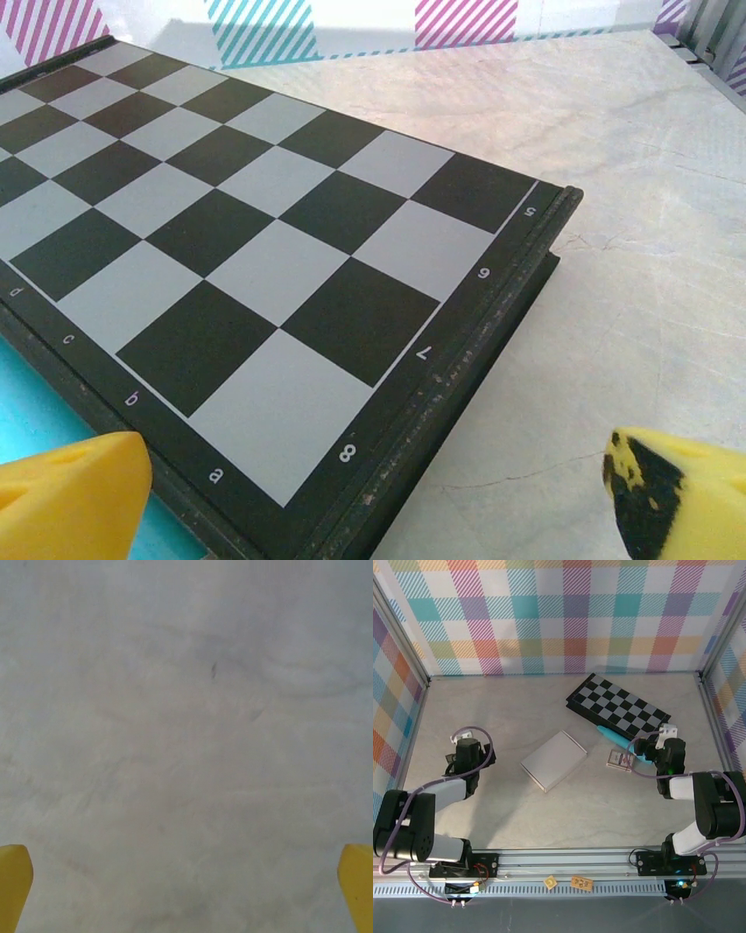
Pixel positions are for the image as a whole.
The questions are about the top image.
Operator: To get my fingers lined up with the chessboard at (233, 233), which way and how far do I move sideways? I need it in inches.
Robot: 2.3 in left
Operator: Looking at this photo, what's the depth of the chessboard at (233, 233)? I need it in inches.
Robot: approx. 7.4 in
